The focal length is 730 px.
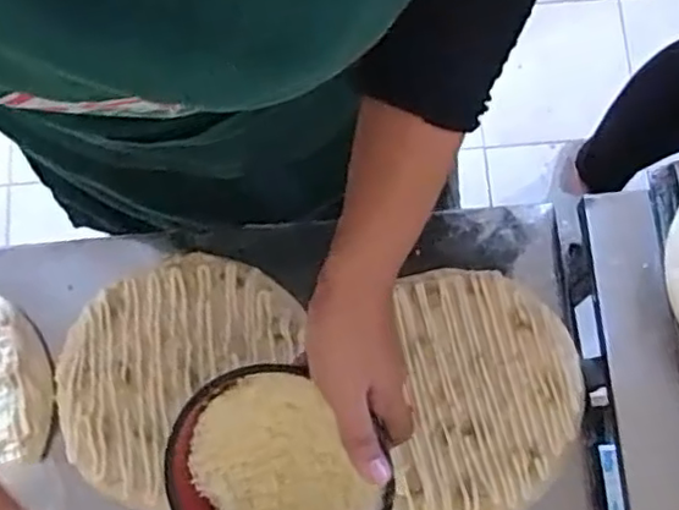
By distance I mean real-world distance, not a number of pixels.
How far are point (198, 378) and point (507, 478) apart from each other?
0.252 m

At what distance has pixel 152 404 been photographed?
581mm

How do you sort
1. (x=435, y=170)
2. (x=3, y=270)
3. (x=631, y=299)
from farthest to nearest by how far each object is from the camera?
(x=3, y=270) > (x=631, y=299) > (x=435, y=170)

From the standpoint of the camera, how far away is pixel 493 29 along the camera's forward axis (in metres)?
0.401

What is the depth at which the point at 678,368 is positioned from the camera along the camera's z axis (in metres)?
0.521

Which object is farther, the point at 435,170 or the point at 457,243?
the point at 457,243

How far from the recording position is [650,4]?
1.394 m

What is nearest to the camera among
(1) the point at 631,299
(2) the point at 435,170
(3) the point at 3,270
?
(2) the point at 435,170

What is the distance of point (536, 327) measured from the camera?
21.97 inches

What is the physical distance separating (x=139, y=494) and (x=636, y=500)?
1.225 feet

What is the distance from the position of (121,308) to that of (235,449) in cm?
17.5

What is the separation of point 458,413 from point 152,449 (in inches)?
9.40

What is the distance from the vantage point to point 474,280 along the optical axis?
582mm

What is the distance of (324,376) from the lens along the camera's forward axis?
41.7 cm

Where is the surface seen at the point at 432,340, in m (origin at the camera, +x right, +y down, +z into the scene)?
(0.076, 0.069, 0.568)

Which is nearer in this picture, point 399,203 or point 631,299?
point 399,203

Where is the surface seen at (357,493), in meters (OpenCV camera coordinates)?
(0.013, 0.158, 0.473)

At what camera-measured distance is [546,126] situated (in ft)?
4.875

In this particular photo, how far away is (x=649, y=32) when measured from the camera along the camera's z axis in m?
1.379

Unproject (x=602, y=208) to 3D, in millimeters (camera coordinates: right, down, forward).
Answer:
(222, -38, 597)

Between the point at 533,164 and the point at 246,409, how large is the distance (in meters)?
1.067

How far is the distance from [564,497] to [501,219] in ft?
0.779
